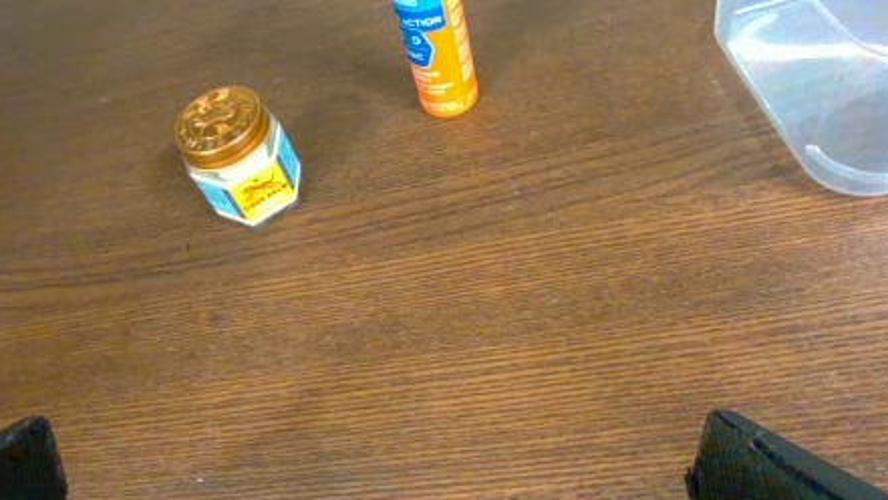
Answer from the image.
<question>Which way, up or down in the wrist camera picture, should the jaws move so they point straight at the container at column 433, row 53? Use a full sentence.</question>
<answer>In this camera frame, the fingers aim at the container at column 433, row 53 once they move up.</answer>
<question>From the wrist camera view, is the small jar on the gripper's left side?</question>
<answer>Yes.</answer>
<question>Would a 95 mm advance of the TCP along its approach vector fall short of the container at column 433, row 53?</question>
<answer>Yes.</answer>
